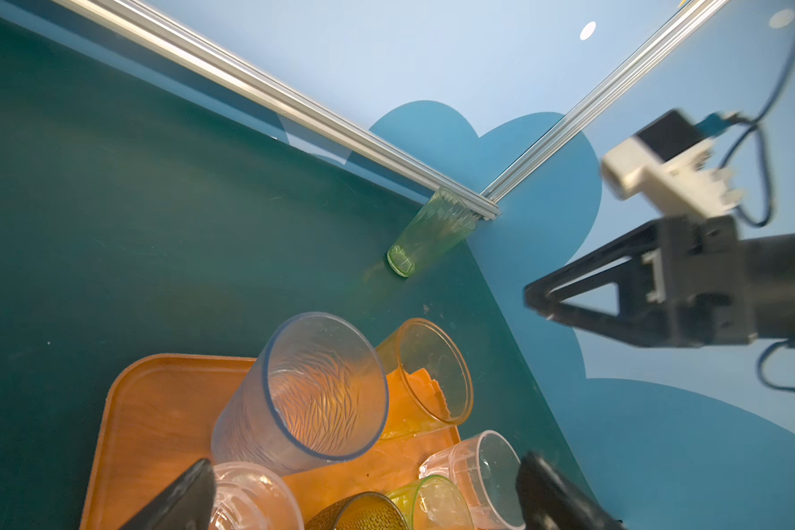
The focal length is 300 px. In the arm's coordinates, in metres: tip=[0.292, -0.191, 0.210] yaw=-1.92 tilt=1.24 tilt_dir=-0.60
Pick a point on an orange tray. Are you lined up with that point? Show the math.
Orange tray: at (167, 397)
Spot straight below the gripper: (201, 526)
Error right in the picture ≈ -0.050 m
Error up in the picture ≈ 0.074 m
Picture right, in the arm's axes = (cos(yaw), sin(yaw)) = (cos(-1.92), sin(-1.92)) = (-0.342, -0.940)
Picture up, in the arm's axes = (-sin(yaw), cos(yaw)) = (0.940, -0.342)
Move = error right · picture right + error up · picture up = -0.050 · (-0.342, -0.940) + 0.074 · (0.940, -0.342) = (0.087, 0.022) m
New position = tip + move = (0.292, -0.191) + (0.087, 0.022) = (0.379, -0.169) m
Length of the move = √(0.087² + 0.022²) = 0.090 m
Lined up (within 0.02 m)? 0.090 ≥ 0.02, so no
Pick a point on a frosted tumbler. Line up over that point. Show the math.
Frosted tumbler: at (457, 463)
Spot straight below the gripper: (201, 526)
Error right in the picture ≈ 0.220 m
Error up in the picture ≈ 0.056 m
Picture right, in the arm's axes = (cos(yaw), sin(yaw)) = (cos(-1.92), sin(-1.92)) = (-0.342, -0.940)
Picture up, in the arm's axes = (-sin(yaw), cos(yaw)) = (0.940, -0.342)
Move = error right · picture right + error up · picture up = 0.220 · (-0.342, -0.940) + 0.056 · (0.940, -0.342) = (-0.023, -0.226) m
New position = tip + move = (0.292, -0.191) + (-0.023, -0.226) = (0.269, -0.417) m
Length of the move = √((-0.023)² + (-0.226)²) = 0.227 m
Lined up already (within 0.02 m)? 0.227 ≥ 0.02, so no
